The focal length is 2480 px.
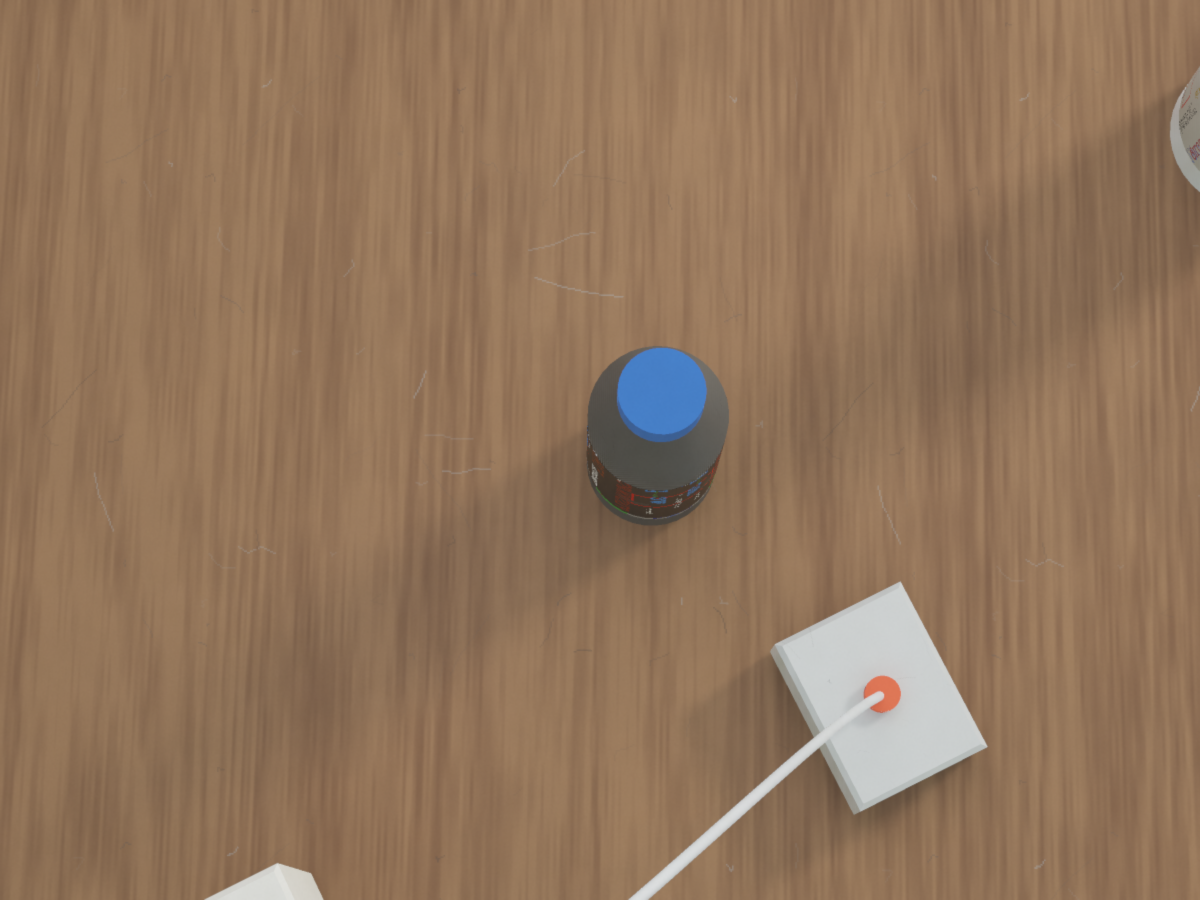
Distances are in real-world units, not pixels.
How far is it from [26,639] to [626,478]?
24.6 centimetres

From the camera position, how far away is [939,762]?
910mm

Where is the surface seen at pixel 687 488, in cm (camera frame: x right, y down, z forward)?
(3.1, 1.4, 89.0)

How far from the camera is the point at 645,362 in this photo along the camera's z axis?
83.9cm

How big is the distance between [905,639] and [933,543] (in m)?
0.051

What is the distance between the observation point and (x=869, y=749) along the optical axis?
910 millimetres

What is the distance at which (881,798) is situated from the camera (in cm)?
90.8

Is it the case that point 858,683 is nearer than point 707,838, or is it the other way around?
point 707,838

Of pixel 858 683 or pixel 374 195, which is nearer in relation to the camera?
pixel 858 683

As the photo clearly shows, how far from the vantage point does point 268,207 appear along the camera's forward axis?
977 mm

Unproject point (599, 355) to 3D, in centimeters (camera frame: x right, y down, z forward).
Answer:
(0.0, -3.7, 96.6)

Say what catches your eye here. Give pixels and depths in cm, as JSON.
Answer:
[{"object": "bottle", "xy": [655, 434], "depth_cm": 83.5}]

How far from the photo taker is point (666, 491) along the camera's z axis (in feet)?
2.898

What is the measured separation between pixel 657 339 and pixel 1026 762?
0.215 meters

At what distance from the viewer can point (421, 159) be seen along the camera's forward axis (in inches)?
38.64

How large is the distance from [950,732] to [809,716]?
52mm

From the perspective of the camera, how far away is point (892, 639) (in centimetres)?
91.9

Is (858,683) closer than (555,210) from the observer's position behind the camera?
Yes
